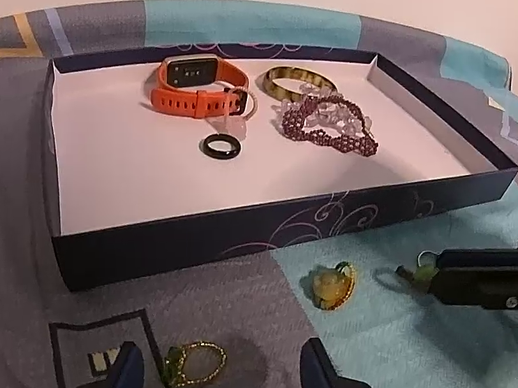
Is the orange watch at pixel 199,91 farther from the camera than the dark blue tray at pixel 282,234, or is it the other way around? Answer: orange watch
Quick check: the yellow pendant at pixel 333,285 wider than 1.2 inches? Write 1 for yes and 0 for no. Answer: 0
Estimate the distance between the camera and the yellow pendant at pixel 333,285. Use inches. Round it. Digits only. Answer: 6
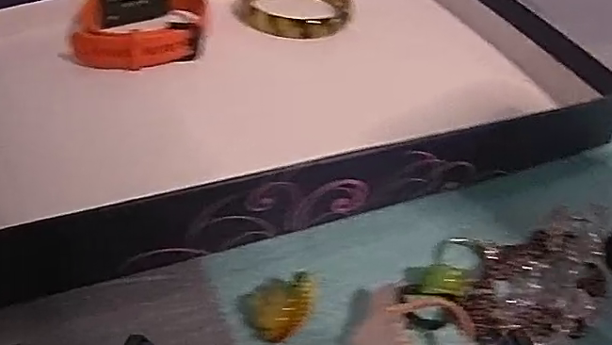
Estimate the distance between the camera and the yellow-green brooch at pixel 279,304. Use inches. Round it. Digits only. Answer: 6
